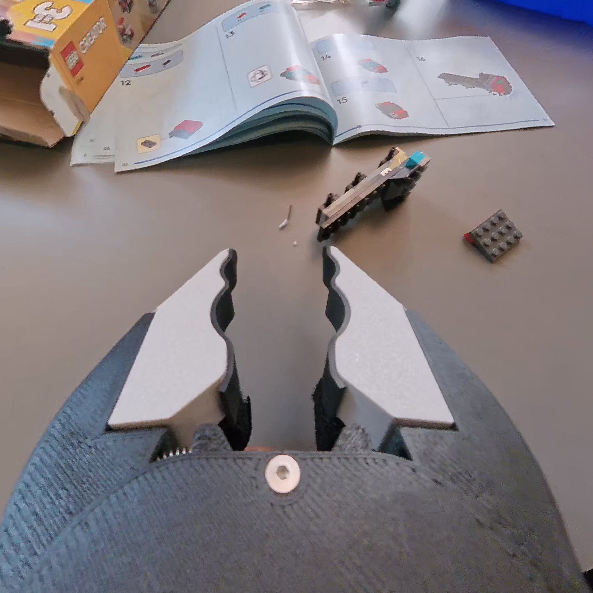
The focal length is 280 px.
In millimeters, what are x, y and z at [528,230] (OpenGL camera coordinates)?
(159, 46, -205)

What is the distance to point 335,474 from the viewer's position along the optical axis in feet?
0.17

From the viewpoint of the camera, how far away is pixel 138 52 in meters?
0.23

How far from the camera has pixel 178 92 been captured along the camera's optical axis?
21.4cm

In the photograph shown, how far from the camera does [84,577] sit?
40 mm

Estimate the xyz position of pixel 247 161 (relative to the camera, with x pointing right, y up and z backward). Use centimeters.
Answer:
(-3.8, 10.1, -20.4)

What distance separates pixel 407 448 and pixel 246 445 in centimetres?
10.3

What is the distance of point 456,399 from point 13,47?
1.289ft

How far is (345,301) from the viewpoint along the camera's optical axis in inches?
3.89

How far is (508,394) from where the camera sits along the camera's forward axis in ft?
0.54

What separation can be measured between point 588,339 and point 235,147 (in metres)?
0.26

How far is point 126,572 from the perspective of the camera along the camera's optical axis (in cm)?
4.1

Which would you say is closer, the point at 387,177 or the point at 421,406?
the point at 421,406

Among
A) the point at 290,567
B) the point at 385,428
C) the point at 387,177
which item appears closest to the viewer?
the point at 290,567

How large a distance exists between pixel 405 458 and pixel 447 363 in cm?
3.0

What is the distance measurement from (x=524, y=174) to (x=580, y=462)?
19.2cm

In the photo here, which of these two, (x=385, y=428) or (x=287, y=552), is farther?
(x=385, y=428)

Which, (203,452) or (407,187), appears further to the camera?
(407,187)

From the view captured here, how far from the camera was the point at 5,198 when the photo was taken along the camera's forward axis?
0.572 feet

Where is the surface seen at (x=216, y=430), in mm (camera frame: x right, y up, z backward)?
(-17, -28, -61)

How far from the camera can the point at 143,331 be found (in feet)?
0.28

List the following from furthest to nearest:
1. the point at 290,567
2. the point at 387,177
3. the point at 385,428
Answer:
1. the point at 387,177
2. the point at 385,428
3. the point at 290,567

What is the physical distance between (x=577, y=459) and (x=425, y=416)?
6.08 inches
